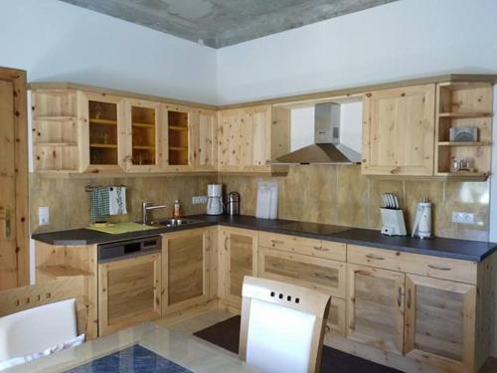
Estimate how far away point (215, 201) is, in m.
4.484
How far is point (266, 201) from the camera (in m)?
4.176
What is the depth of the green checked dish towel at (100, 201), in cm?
363.9
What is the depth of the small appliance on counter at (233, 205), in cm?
451.2
